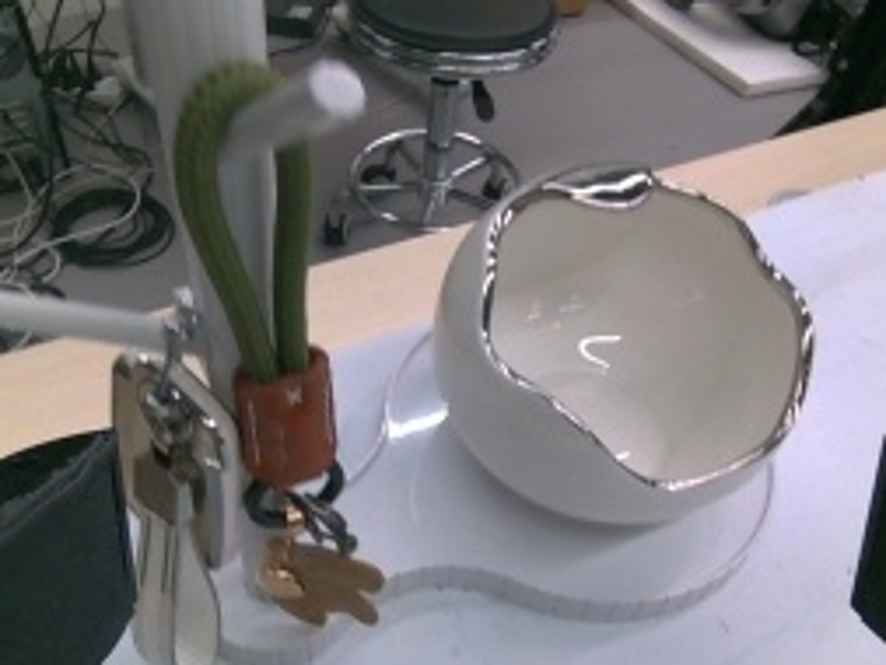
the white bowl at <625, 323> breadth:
12.8 centimetres
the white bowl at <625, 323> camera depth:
32.7 centimetres
